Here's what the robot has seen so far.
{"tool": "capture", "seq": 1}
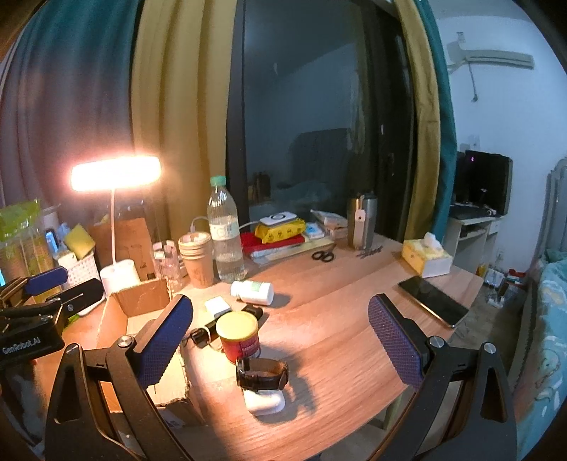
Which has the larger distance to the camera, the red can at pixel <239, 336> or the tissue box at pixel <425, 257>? tissue box
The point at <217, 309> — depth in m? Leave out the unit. 0.355
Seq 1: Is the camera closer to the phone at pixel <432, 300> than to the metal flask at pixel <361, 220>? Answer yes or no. Yes
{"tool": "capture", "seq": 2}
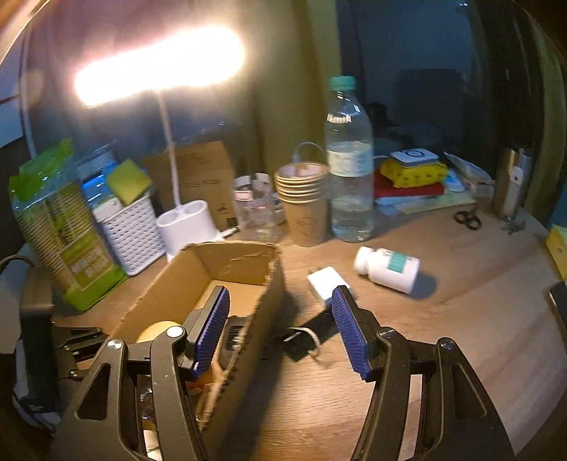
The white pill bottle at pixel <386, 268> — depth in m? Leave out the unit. 0.217
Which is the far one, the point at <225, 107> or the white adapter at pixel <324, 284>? point at <225, 107>
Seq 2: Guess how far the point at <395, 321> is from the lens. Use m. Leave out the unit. 0.195
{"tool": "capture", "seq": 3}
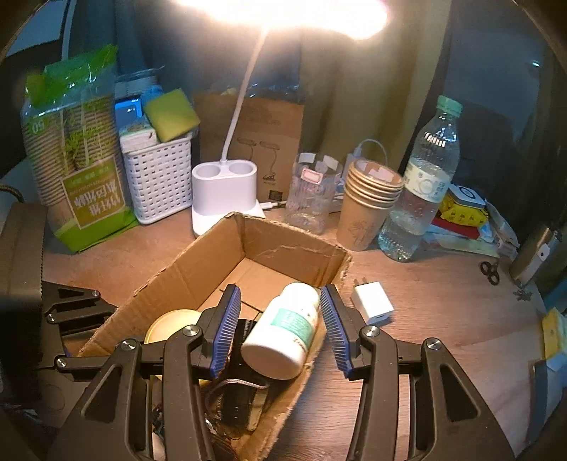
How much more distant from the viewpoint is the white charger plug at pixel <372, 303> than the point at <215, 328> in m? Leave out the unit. 0.130
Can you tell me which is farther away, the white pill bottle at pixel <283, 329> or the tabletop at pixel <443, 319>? tabletop
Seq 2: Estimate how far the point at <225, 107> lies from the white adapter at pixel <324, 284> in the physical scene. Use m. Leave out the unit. 0.355
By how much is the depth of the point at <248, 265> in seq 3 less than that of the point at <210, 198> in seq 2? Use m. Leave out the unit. 0.109
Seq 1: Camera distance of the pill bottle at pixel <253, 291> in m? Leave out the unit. 0.382
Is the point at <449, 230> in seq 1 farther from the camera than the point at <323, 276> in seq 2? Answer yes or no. Yes
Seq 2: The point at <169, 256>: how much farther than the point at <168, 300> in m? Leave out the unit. 0.114
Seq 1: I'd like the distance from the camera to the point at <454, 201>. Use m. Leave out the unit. 1.208
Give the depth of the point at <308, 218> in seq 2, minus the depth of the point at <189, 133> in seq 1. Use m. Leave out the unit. -0.200
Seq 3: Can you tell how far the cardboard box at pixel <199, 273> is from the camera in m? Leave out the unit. 0.192
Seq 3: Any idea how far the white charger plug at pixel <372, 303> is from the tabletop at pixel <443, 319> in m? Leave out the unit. 0.122
